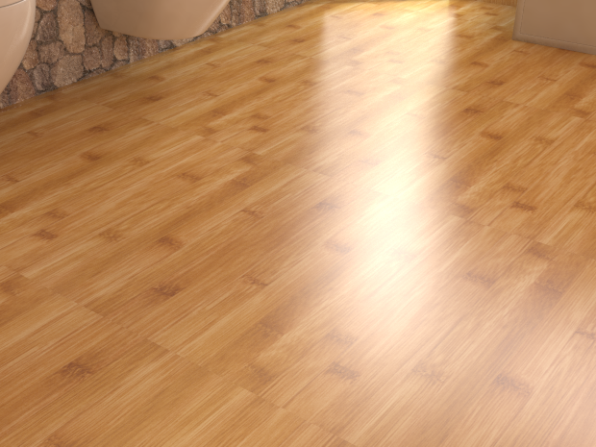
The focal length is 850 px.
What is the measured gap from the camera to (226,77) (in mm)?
3009

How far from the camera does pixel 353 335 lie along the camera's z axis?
1.67 metres

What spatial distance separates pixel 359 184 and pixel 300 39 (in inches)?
52.2

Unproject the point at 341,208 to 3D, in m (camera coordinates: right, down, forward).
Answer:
(0.11, -0.04, 2.15)

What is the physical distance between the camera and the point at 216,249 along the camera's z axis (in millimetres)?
1950

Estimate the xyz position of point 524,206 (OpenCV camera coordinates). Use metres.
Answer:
(0.56, -0.04, 2.18)

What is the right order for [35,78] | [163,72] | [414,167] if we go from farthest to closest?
[163,72] → [35,78] → [414,167]

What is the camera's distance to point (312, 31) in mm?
3536

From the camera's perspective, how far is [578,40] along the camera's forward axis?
331cm

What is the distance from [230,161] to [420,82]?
3.04ft

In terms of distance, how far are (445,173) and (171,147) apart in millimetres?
778

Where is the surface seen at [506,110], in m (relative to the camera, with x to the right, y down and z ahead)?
(0.66, -0.36, 2.77)

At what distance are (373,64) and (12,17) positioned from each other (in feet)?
4.93

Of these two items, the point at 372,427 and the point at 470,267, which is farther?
the point at 470,267

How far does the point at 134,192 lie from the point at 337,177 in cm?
55

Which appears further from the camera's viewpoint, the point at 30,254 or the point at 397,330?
the point at 30,254

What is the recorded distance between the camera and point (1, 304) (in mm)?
1728

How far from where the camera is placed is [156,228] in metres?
2.03

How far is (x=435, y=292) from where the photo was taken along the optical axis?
182 cm

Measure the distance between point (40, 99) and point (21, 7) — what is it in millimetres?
790

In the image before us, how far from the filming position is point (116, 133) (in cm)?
254

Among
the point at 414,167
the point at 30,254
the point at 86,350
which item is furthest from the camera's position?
the point at 414,167

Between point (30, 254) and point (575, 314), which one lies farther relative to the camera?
point (30, 254)
